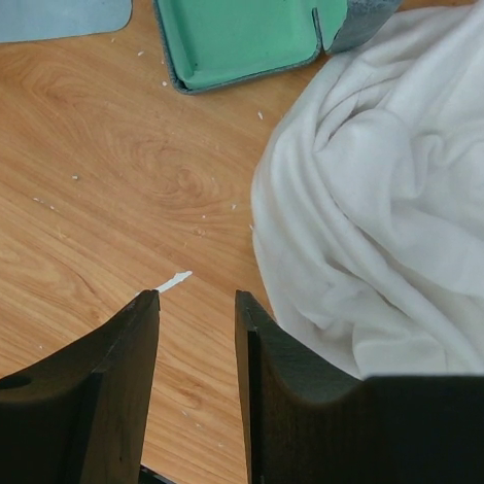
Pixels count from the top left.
How far must the jaws travel forward to reach the level of the small white scrap at pixel <179, 277>? Give it in millimetres. Just the number.
58
If the gripper were to line up with the white cloth at pixel <455, 179>, would it shift left or right?
right
Would moving the gripper 84 millimetres in its pointing direction leave it still before the white cloth at pixel <455, 179>? (Y/N)
N
How far does the small white scrap at pixel <179, 277> sit to either side of the jaws? Give it in millimetres. Just the number. Positive means right.
-12
